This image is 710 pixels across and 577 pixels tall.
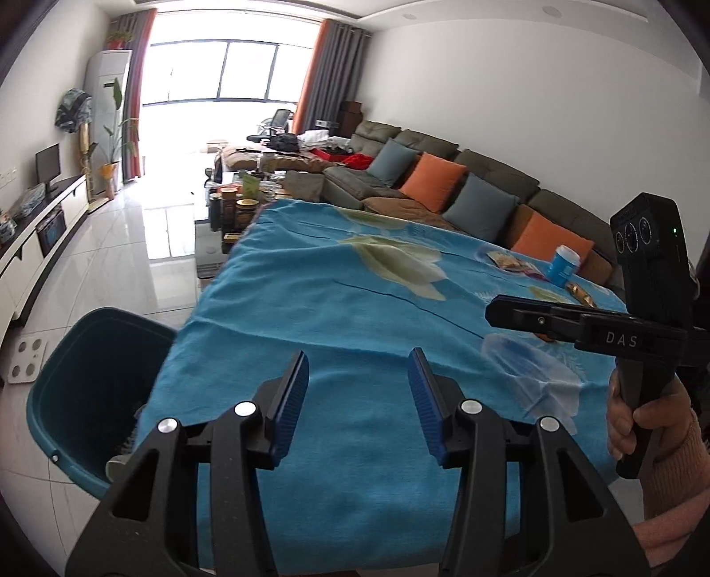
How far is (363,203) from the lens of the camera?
1.813 m

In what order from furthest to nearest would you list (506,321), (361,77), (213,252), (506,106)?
(361,77), (506,106), (213,252), (506,321)

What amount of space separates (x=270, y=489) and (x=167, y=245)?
1.964 m

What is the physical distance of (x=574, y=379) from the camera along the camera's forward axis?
23.7cm

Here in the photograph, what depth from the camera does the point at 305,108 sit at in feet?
10.041

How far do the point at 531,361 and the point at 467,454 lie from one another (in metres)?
0.251

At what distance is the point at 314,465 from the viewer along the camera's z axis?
13.0 centimetres

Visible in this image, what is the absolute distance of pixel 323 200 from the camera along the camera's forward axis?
2357 mm

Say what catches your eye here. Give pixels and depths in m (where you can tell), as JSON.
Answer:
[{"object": "teal bin", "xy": [88, 390]}, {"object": "jars", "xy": [241, 211], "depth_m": 0.959}, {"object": "blue cloth", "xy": [355, 319], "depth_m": 0.245}]

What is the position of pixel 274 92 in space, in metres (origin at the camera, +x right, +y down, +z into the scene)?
(-1.531, -3.549, 3.907)

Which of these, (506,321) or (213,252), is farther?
(213,252)

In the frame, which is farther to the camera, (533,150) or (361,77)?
(361,77)

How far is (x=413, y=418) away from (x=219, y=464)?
0.494 feet

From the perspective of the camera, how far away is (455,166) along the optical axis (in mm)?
1719

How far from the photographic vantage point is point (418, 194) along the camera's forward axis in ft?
6.309

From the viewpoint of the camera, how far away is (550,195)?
1.386 meters

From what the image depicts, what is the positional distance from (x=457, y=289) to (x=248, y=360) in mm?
254

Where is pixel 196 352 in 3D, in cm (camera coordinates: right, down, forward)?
(-11.8, 4.8, 17.1)
